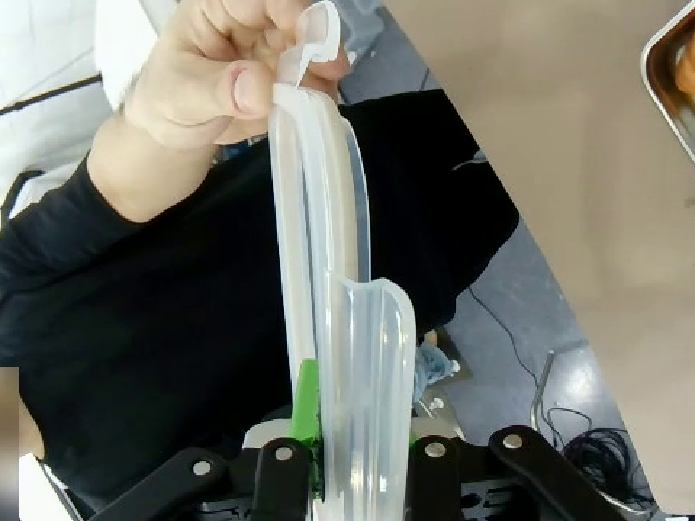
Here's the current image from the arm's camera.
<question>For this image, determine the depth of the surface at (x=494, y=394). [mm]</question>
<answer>About 2180 mm</answer>
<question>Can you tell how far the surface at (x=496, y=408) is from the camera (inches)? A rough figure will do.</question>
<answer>About 87 in</answer>
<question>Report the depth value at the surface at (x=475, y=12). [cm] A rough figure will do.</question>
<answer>About 48 cm</answer>
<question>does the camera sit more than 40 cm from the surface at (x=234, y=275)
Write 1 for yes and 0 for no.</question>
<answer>1</answer>
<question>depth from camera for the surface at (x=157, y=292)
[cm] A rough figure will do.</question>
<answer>About 57 cm</answer>
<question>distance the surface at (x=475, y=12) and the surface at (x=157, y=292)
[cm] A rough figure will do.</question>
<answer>About 46 cm</answer>
